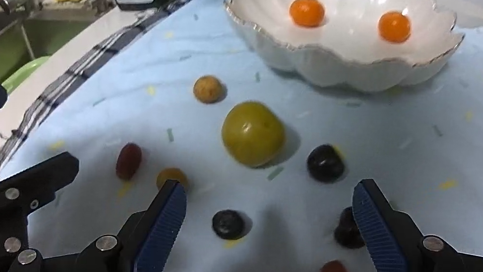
Q1. To drag the light blue cloth at (460, 149) toward the middle of the image, which side of it do you hold, left or right?
A1. left

Q2. If the arm reached for the image centre instead of the black round fruit at (325, 165), which way would it be off from the black round fruit at (325, 165), left or right?
A2. left

Q3. Suppose the image is cut down the middle and the two halves trade places. Would the black round fruit at (325, 165) then sit in the right-hand half?
A3. no

